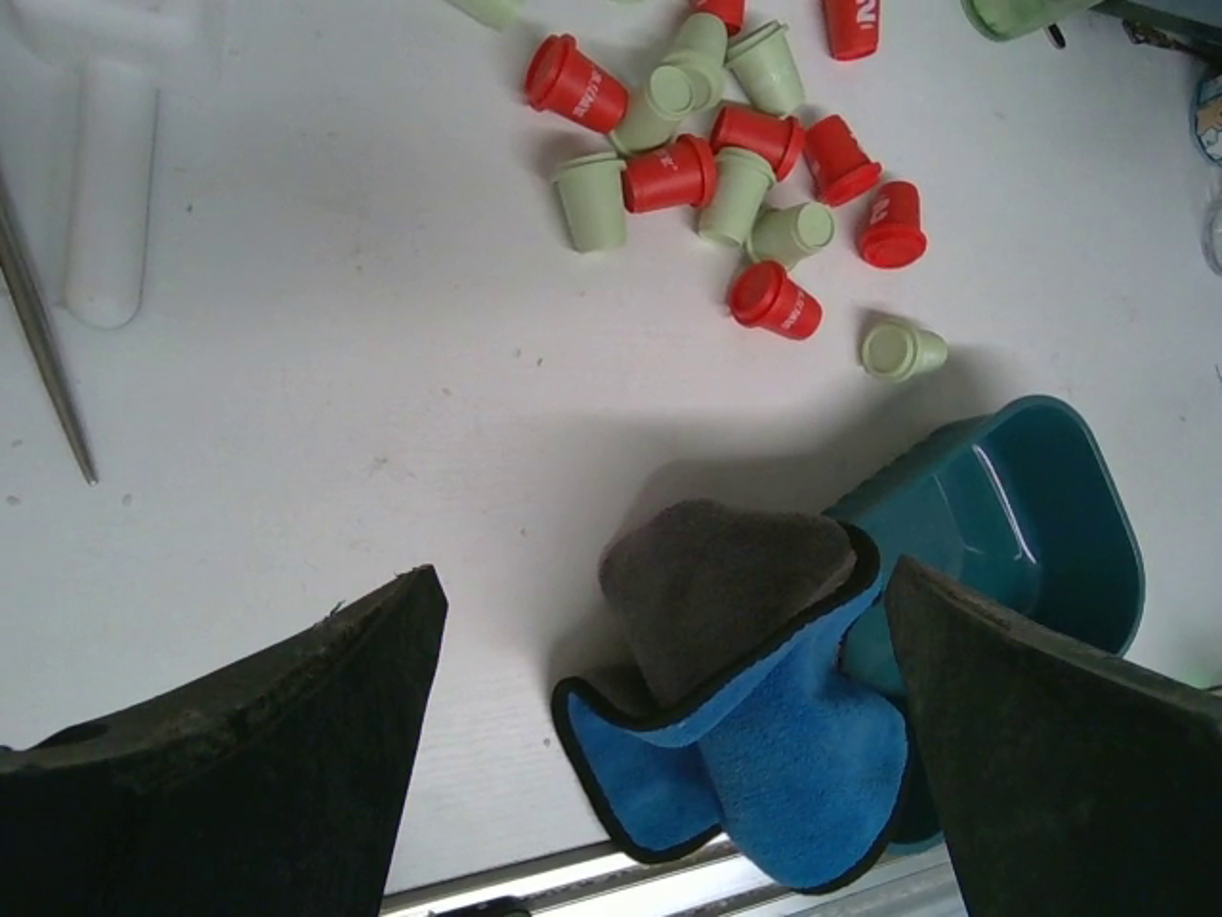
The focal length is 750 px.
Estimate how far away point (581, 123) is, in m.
0.37
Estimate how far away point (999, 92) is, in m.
0.49
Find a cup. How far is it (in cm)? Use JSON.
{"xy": [587, 180], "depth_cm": 34.9}
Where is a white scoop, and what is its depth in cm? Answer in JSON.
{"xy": [128, 48], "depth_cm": 28.0}
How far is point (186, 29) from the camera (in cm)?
27.9
